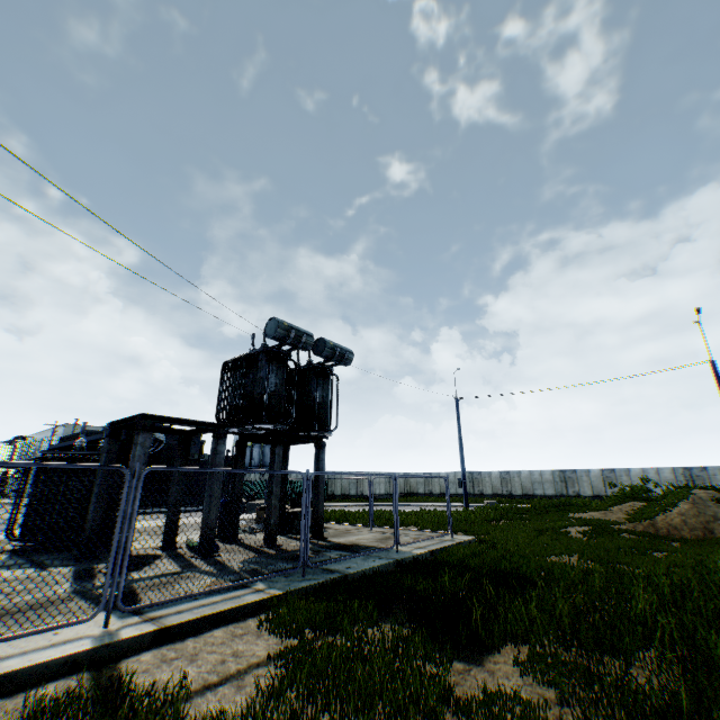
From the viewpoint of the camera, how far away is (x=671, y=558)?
9227 millimetres

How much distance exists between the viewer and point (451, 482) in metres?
49.6

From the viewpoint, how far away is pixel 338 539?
1302 centimetres

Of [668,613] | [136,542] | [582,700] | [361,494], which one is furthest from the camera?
[361,494]

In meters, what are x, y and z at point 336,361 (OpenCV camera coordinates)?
(-0.97, 0.07, 15.13)

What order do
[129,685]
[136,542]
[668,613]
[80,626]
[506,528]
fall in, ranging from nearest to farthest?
[129,685] → [668,613] → [80,626] → [136,542] → [506,528]

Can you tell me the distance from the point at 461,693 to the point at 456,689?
9cm

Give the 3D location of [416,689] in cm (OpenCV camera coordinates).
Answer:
(52, 301, 330)

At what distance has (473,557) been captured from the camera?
9875 mm

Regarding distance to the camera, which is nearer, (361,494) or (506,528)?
(506,528)

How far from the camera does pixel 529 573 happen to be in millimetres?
8203

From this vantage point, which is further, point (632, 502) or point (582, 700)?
point (632, 502)

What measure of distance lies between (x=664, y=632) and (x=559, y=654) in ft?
4.66

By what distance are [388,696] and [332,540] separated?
33.3 ft

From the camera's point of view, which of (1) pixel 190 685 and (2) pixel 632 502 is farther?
(2) pixel 632 502

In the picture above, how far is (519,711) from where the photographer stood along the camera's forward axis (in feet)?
11.4

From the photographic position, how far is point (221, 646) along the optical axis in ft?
16.0

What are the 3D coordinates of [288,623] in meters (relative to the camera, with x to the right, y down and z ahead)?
(-1.10, 4.06, 5.54)

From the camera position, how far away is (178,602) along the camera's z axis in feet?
20.1

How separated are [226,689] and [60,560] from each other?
8.75m

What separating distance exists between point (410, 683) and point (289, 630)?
2257 millimetres

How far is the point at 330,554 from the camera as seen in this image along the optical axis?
10305 millimetres

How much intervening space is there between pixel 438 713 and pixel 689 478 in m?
45.4
